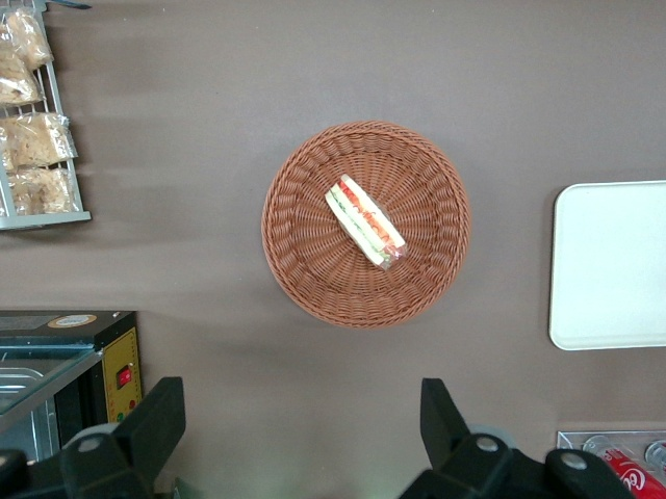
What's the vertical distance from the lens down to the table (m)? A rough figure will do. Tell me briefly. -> The lens's height over the table is 0.62 m.
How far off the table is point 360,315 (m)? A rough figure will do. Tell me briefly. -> Relative to the table, the height of point 360,315 is 0.04 m.
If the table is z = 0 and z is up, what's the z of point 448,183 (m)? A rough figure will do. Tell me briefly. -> Measured up from the table, point 448,183 is at 0.05 m.
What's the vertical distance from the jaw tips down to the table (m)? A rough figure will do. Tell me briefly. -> The fingertips are 0.47 m off the table.
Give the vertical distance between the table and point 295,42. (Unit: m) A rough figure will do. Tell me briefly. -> Relative to the table, the height of point 295,42 is 0.00 m.
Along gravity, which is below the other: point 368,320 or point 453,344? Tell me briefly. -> The one that's lower is point 453,344.
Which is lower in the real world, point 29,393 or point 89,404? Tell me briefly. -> Of point 29,393 and point 89,404, point 89,404 is lower.
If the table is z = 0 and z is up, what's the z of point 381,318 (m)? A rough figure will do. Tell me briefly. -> Relative to the table, the height of point 381,318 is 0.04 m.
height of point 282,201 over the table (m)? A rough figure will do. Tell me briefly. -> Measured up from the table, point 282,201 is at 0.04 m.
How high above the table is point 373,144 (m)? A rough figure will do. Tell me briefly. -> Relative to the table, the height of point 373,144 is 0.03 m.
